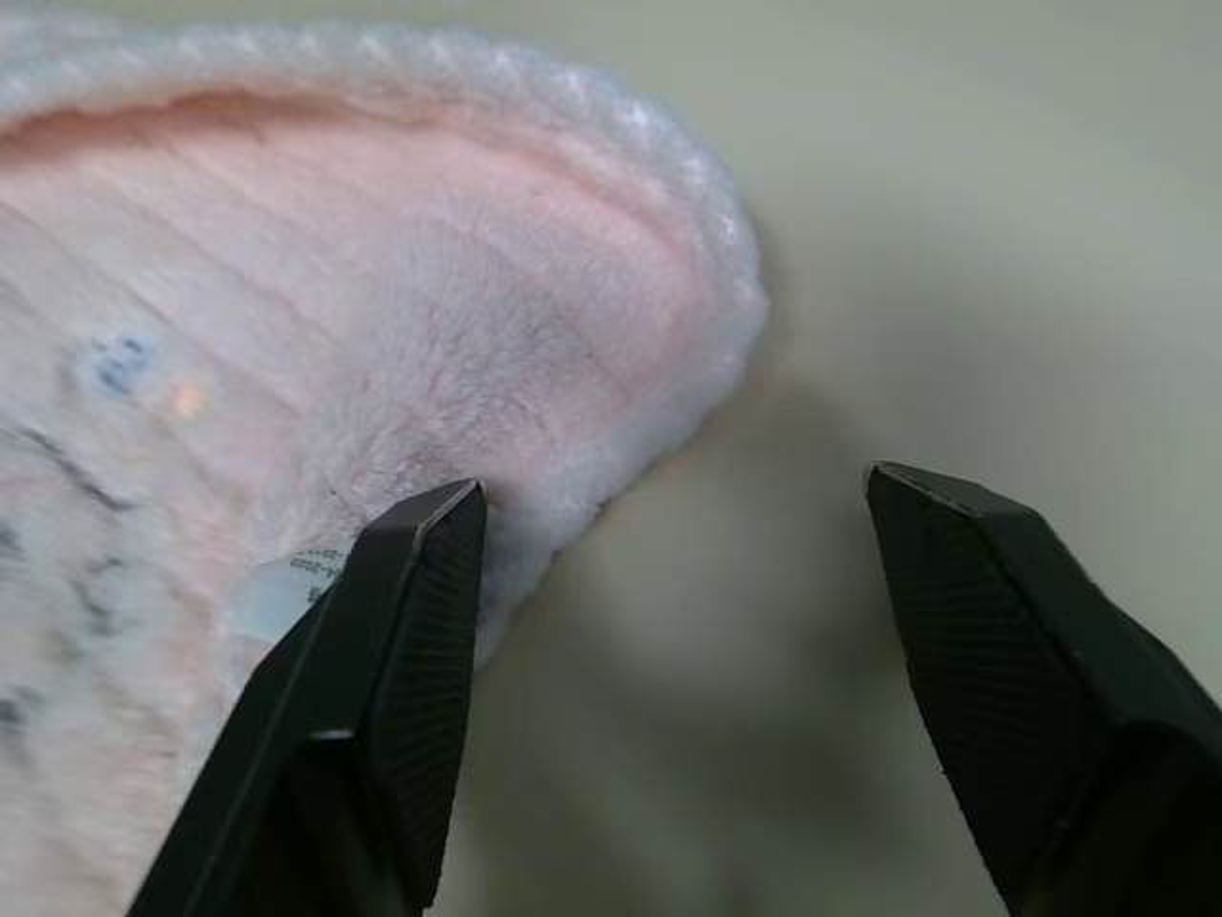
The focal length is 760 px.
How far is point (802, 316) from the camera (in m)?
0.106
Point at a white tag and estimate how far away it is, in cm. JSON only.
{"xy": [281, 591], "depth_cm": 9.2}
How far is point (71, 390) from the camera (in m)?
0.112
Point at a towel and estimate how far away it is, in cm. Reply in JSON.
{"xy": [329, 272], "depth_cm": 11.7}
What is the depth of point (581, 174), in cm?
11.5
